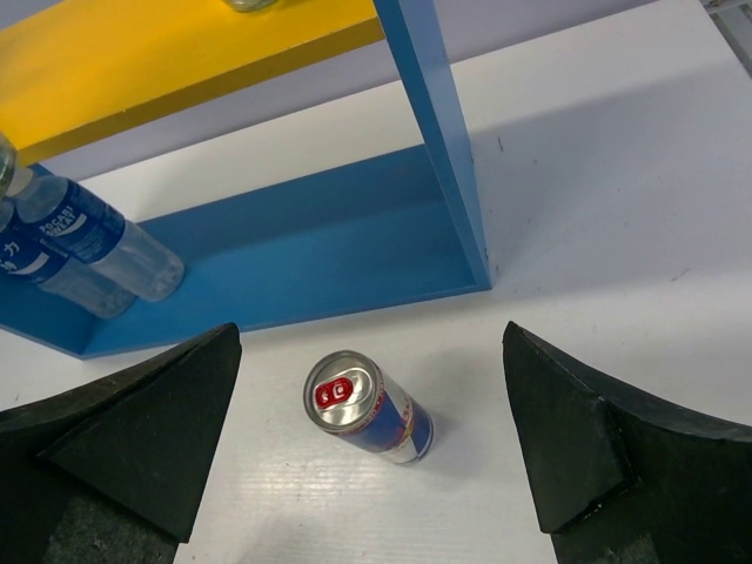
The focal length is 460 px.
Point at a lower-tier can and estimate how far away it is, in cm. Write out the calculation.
Location: (354, 402)
Edges: (343, 438), (394, 383)
Apparent size = sqrt((394 - 343)^2 + (438 - 383)^2) = 75 px
Actual size ≈ 4.7 cm
Distance = focal length * actual size / apparent size = 460 * 4.7 / 75 = 28.8 cm
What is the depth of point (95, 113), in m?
0.265
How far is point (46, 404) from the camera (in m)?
0.085
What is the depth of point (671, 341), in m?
0.355
